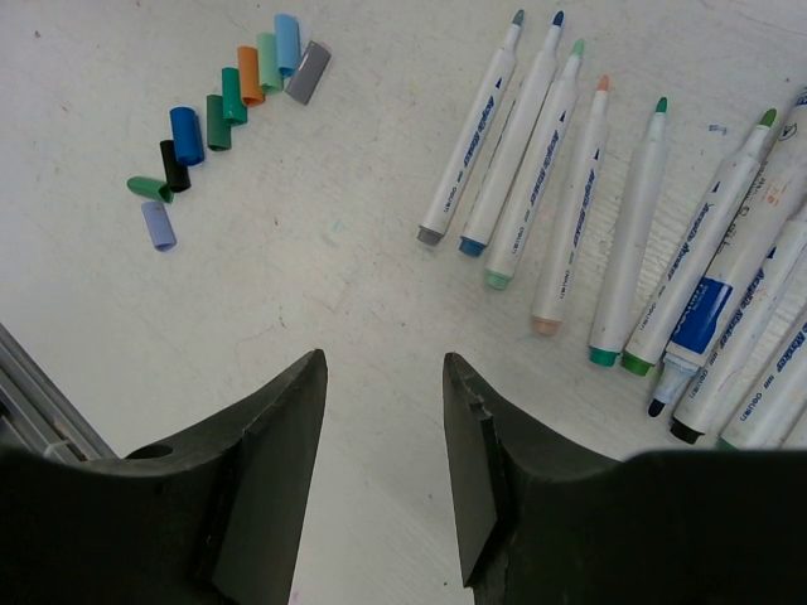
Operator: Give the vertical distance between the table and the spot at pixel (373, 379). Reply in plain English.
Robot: The spot at pixel (373, 379) is 0.0 inches above the table.
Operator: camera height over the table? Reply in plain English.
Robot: The lens's height over the table is 9.1 inches.
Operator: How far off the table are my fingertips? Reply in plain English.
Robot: The tool tip's height over the table is 3.8 inches.
